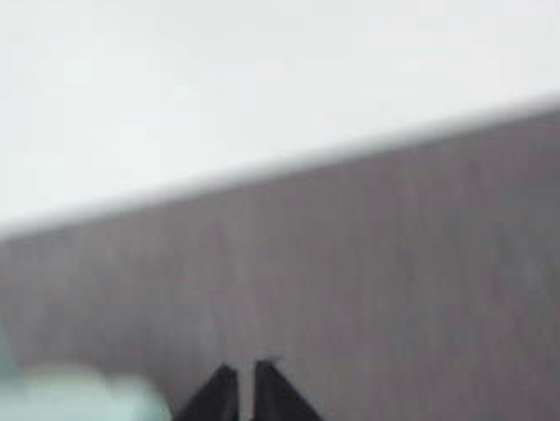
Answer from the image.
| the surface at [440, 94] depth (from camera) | 74 cm. |
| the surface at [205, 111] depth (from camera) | 76 cm. |
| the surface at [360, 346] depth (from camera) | 46 cm. |
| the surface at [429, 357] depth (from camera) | 43 cm. |
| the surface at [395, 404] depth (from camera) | 40 cm. |
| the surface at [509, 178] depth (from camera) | 61 cm. |
